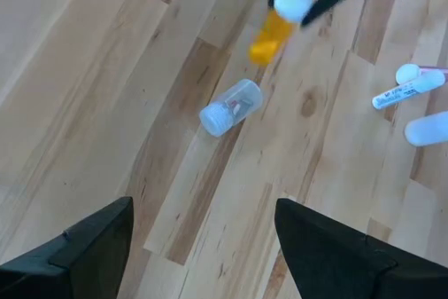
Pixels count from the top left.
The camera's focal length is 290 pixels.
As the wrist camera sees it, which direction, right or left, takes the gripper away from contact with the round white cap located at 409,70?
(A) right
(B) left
(B)
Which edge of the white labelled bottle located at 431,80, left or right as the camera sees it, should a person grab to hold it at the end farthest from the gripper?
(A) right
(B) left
(A)
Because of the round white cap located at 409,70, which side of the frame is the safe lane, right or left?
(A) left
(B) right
(A)
